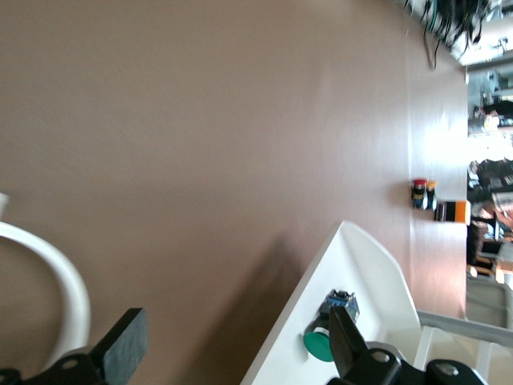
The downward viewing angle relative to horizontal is 44 degrees.
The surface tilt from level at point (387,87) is 0 degrees.
